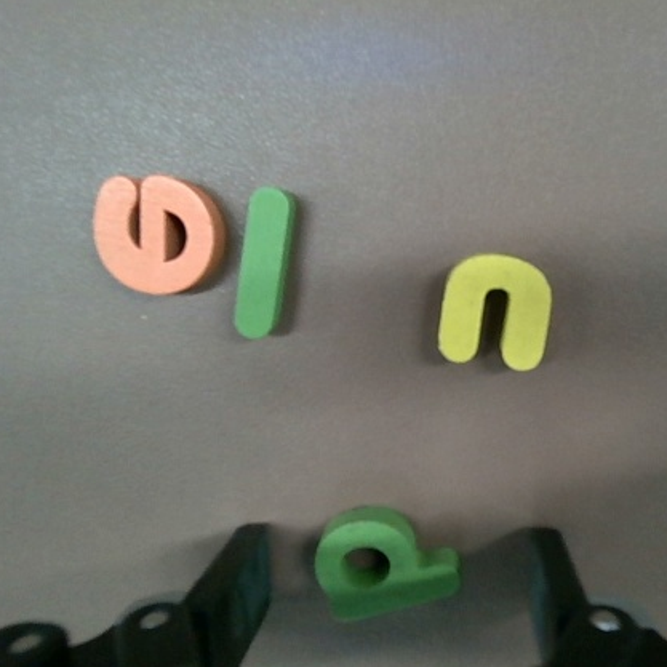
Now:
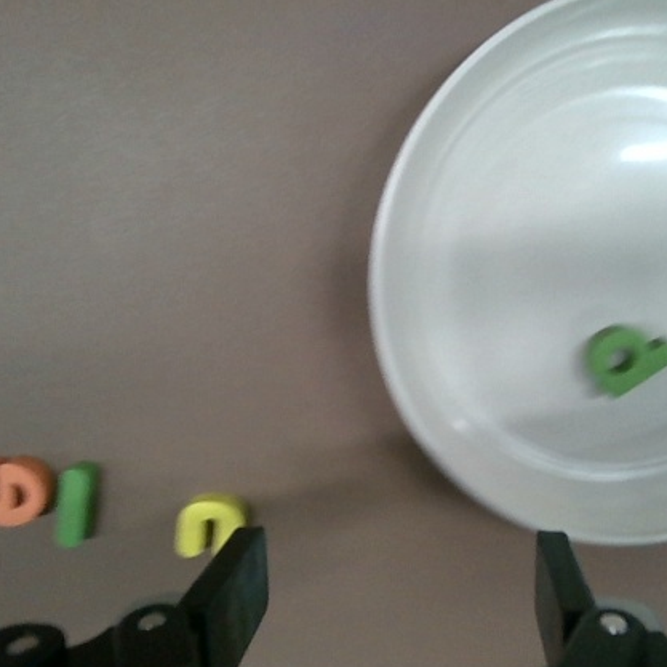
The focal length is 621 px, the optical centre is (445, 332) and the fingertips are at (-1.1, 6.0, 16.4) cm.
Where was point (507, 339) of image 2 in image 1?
out of view
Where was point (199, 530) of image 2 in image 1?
[476, 308]
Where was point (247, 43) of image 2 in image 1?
out of view
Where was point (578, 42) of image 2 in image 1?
out of view
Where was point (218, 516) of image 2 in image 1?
[512, 285]
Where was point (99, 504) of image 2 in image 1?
[301, 271]
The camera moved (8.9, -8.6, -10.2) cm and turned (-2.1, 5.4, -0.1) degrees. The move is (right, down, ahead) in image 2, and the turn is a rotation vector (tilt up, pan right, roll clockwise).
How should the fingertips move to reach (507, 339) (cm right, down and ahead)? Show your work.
Match in image 1: out of view, so can't triangulate
Depth ≈ 23.5 cm
Right of the camera = (x - centre x) × depth / focal length = (507 - 445) × 23.5 / 621 = 2.3 cm
Down from the camera = (y - centre y) × depth / focal length = (339 - 332) × 23.5 / 621 = 0.3 cm
Offset = (right, down, depth) - fingertips = (2.3, 0.3, 23.5) - (-1.1, 6.0, 16.4) = (3.4, -5.7, 7.1) cm
Is that point where the fingertips would close? no
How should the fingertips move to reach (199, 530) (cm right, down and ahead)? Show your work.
Match in image 1: (476, 308)
Lens distortion: small
Without the rotation = (476, 308) rotated by (2.1, -5.4, 0.1) degrees = (417, 285)
Parallax in y = 285 - 530 = -245 px
Pixels from centre = 285 - 332 = -47 px
Depth = (focal length × move down - pixels from centre × move ahead) / parallax = (621 × (-8.6) - (-47) × (-10.2)) / (-245) = (-5340.6 - 479.4) / (-245) = -5820 / (-245) = 23.8 cm
Right of the camera = (x - centre x) × depth / focal length = (199 - 445) × 23.8 / 621 = -9.4 cm
Down from the camera = (y - centre y) × depth / focal length = (530 - 332) × 23.8 / 621 = 7.6 cm
Offset = (right, down, depth) - fingertips = (-9.4, 7.6, 23.8) - (-1.1, 6.0, 16.4) = (-8.3, 1.6, 7.4) cm
Is that point where the fingertips would close? no
